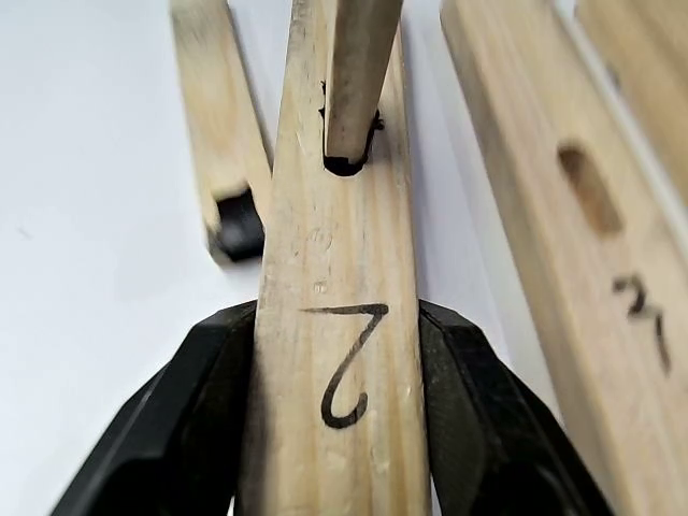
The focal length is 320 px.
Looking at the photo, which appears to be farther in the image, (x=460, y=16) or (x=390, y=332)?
(x=460, y=16)

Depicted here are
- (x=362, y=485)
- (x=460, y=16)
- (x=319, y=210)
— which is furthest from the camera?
(x=460, y=16)

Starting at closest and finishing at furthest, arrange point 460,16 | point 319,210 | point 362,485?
point 362,485
point 319,210
point 460,16

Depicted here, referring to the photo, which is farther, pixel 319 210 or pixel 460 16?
pixel 460 16

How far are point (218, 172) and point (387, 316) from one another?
7.4cm

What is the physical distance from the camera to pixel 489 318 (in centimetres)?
9.9

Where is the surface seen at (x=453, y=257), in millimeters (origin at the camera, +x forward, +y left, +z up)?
(119, -40, 9)

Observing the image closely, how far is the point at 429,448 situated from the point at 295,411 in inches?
1.24

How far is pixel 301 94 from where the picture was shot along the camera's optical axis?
9.9 cm

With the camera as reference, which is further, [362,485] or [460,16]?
[460,16]

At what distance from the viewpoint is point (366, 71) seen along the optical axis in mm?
61

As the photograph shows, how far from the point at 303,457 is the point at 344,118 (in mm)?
76

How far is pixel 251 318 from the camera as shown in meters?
0.076

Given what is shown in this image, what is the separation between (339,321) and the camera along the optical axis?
79 mm

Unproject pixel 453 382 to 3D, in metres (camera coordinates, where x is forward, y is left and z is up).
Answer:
(0.064, -0.021, -0.020)

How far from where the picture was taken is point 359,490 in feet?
0.216

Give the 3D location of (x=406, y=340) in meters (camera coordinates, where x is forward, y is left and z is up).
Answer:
(0.077, -0.015, -0.014)

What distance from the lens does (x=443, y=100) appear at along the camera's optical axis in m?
0.136

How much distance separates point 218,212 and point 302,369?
5.7 cm

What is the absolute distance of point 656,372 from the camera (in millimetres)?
93

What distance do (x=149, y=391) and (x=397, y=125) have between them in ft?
0.296

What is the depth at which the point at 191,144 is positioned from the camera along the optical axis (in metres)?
0.109
